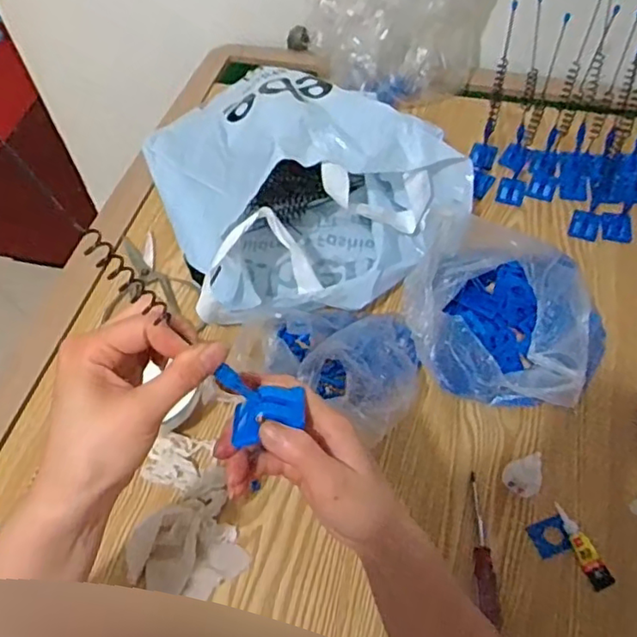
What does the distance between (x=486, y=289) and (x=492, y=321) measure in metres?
0.050

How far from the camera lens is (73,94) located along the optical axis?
1288 millimetres

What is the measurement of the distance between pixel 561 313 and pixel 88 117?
3.582ft

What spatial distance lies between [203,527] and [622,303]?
52.2 centimetres

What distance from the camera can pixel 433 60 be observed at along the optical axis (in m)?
0.867

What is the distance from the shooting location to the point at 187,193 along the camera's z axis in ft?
2.421

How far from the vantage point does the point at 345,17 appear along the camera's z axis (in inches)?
34.28

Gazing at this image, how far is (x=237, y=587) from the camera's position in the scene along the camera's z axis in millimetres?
535

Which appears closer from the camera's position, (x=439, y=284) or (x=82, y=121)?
(x=439, y=284)

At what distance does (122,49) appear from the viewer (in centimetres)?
123.5

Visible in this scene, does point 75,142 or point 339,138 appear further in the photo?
point 75,142

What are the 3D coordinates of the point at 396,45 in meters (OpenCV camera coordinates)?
(0.111, -0.384, 0.886)

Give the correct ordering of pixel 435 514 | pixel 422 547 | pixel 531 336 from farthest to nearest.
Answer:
pixel 531 336, pixel 435 514, pixel 422 547

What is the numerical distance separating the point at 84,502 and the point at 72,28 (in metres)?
1.187

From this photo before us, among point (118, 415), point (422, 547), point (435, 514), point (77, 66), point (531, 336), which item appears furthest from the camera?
point (77, 66)

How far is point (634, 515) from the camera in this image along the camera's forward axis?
0.548m

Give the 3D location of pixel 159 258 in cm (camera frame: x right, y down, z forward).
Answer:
(-20.1, -7.4, 76.6)

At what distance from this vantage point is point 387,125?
0.680 meters

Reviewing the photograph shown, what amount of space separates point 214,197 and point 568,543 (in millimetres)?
521

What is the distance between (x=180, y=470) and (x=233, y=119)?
0.383m

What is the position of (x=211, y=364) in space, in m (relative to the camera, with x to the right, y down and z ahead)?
(-0.056, 0.024, 0.312)

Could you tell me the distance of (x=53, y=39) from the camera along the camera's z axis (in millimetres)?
1233
